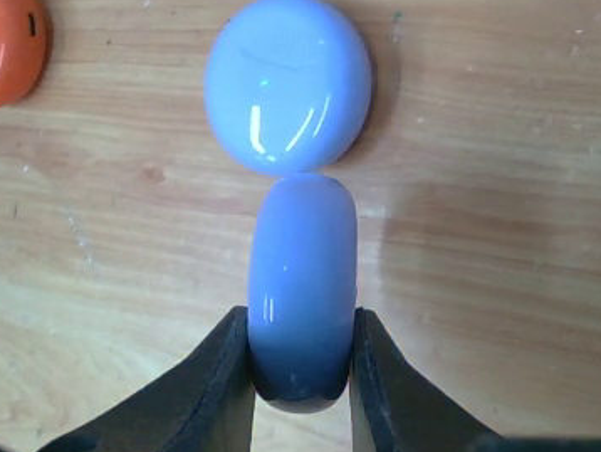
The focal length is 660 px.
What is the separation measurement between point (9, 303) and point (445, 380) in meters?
0.178

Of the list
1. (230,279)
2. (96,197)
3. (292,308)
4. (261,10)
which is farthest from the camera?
(96,197)

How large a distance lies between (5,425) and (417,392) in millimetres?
226

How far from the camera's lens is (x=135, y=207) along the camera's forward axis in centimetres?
22.7

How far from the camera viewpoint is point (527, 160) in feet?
0.531

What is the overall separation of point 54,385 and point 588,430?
0.190 meters

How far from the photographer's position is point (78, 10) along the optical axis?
0.776 feet

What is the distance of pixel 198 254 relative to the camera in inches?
8.45

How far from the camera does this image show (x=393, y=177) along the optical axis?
0.590 feet

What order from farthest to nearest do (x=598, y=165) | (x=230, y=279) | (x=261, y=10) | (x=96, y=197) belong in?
(x=96, y=197), (x=230, y=279), (x=261, y=10), (x=598, y=165)

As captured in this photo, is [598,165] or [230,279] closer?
[598,165]

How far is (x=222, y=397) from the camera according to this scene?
0.095 m

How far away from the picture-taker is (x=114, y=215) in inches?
9.13

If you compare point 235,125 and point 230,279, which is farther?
point 230,279

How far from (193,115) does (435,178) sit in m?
0.084

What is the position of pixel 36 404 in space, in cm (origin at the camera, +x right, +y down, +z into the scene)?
(-10.3, 7.0, 25.7)

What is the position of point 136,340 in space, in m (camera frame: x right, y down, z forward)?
(-0.057, 0.040, 0.230)

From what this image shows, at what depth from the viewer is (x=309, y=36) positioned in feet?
0.549

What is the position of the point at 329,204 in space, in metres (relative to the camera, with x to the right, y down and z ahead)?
(0.006, -0.004, 0.126)

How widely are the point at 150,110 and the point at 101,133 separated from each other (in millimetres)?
24

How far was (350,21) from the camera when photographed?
17.4cm

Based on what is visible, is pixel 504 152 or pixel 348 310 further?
pixel 504 152

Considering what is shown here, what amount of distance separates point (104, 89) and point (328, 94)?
100mm
